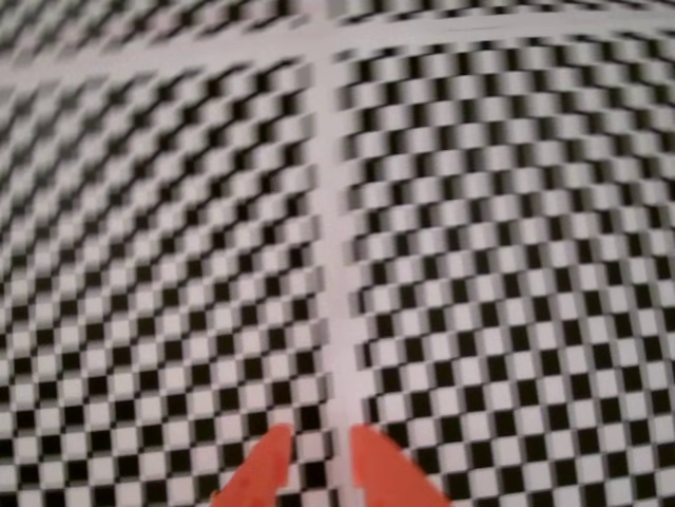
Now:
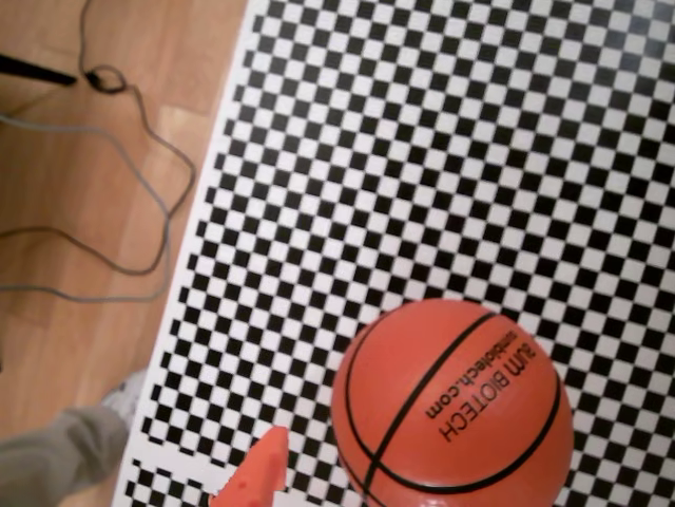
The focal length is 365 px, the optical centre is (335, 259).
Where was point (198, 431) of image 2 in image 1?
out of view
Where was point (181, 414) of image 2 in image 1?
out of view
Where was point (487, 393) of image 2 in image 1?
out of view
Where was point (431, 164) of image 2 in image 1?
out of view
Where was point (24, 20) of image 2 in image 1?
out of view
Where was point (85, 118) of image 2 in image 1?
out of view
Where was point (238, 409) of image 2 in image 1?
out of view
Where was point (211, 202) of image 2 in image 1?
out of view
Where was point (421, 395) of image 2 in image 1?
out of view
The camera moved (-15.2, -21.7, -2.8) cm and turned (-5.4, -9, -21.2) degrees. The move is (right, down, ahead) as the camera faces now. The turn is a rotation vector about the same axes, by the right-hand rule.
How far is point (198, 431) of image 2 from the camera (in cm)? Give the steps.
Same point in image 1: out of view, so can't triangulate
Depth ≈ 14.3 cm
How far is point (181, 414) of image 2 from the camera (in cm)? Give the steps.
Same point in image 1: out of view, so can't triangulate
Depth ≈ 14.4 cm
